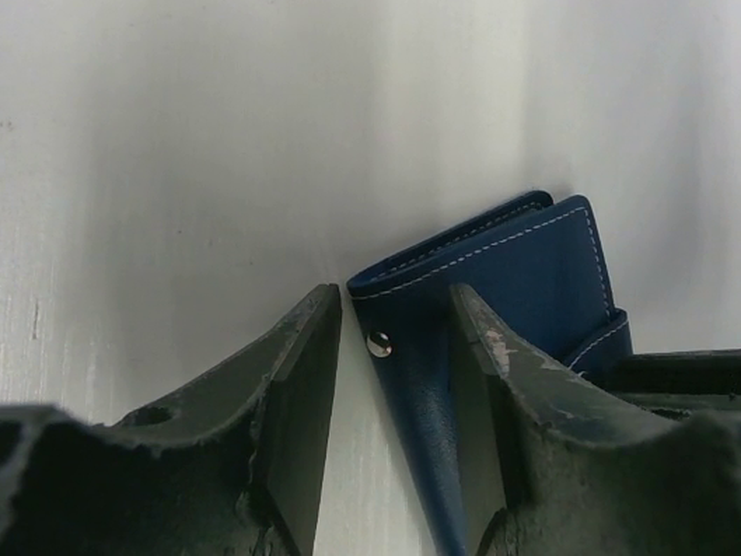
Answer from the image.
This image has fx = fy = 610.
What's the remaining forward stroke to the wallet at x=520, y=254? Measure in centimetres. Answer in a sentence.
The forward offset of the wallet at x=520, y=254 from the gripper's fingertips along the approach axis is 1.5 centimetres.
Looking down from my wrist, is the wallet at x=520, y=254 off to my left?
no
